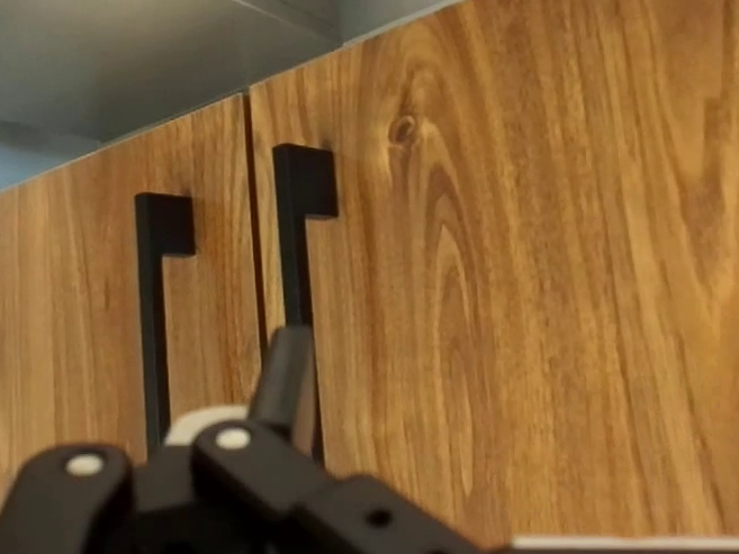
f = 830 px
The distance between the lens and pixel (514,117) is 0.348 m.
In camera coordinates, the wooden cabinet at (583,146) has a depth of 0.328 m.
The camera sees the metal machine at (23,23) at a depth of 0.686 m.
